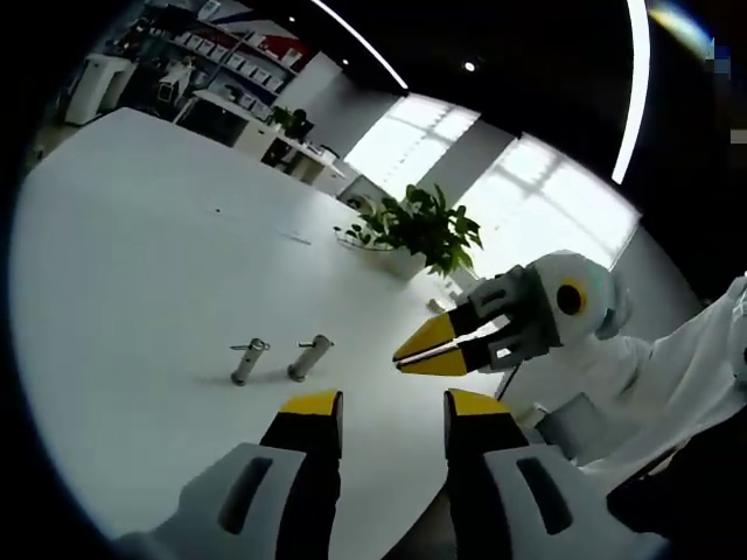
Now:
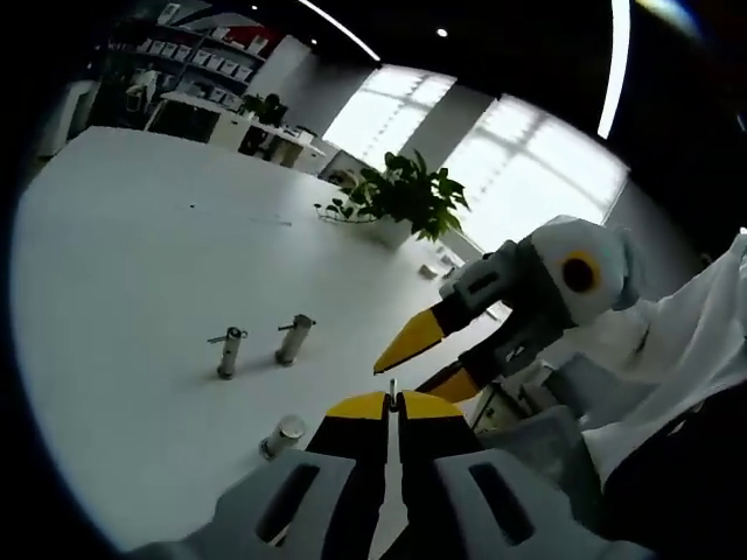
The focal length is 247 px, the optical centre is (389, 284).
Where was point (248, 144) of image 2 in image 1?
[271, 155]
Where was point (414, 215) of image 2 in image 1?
[429, 249]
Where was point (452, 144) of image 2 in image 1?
[470, 179]
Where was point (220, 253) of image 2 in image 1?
[241, 262]
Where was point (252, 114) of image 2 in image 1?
[279, 126]
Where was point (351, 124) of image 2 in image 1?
[374, 150]
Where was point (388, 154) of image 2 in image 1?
[409, 186]
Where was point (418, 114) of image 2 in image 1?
[440, 147]
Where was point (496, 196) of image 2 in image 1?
[509, 235]
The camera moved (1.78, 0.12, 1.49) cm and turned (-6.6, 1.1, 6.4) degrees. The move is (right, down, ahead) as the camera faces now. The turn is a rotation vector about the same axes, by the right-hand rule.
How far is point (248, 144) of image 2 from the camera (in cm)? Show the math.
In image 1: (271, 155)
Lens distortion: too large to triangulate
Depth ≈ 273.7 cm
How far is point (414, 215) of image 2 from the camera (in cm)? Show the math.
In image 1: (429, 249)
Lens distortion: small
With the camera's turn undone = (429, 249) rotated by (6.6, -1.1, -6.4) degrees = (419, 215)
Parallax in x = 419 - 414 = 5 px, too small to triangulate
Depth ≈ 79.1 cm
